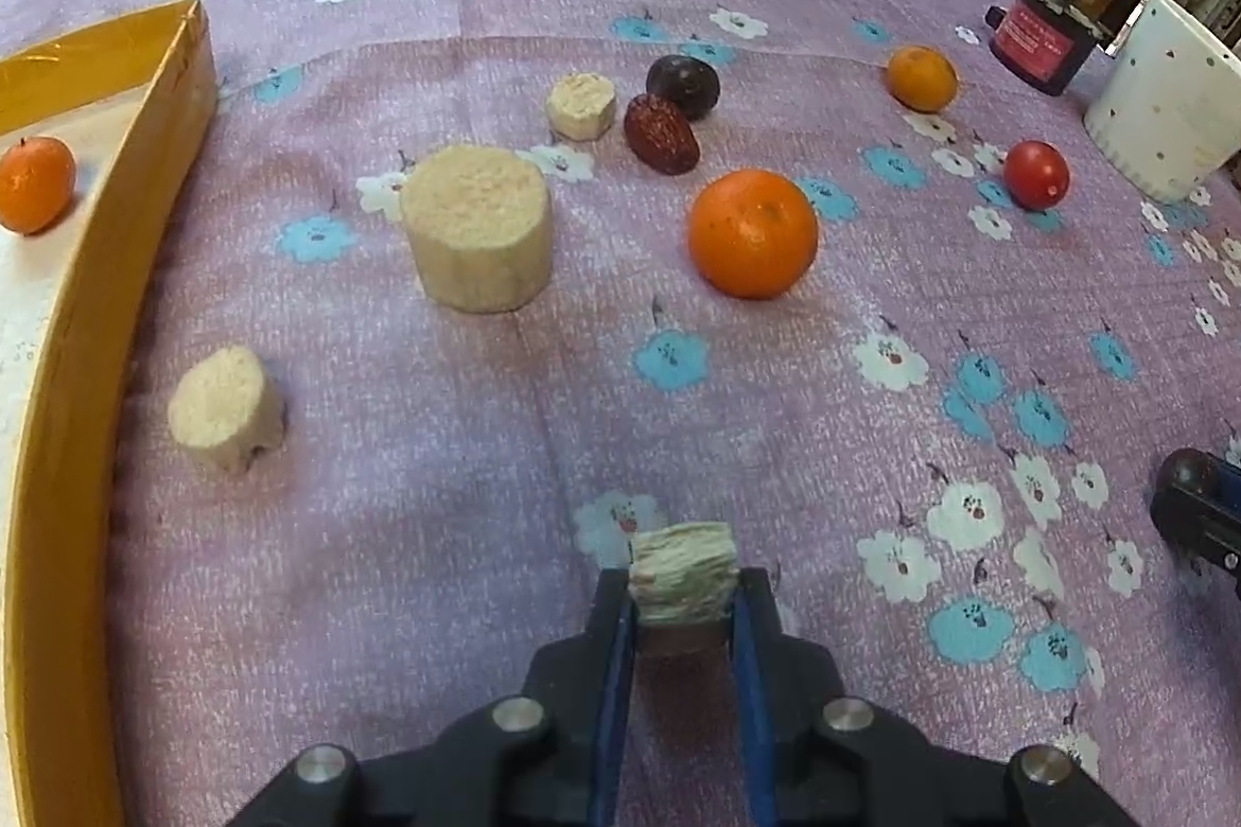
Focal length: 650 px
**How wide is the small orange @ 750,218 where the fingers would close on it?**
35 mm.

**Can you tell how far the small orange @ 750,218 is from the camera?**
159 mm.

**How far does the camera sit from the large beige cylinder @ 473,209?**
141 mm.

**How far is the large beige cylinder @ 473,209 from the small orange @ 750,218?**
68 mm.

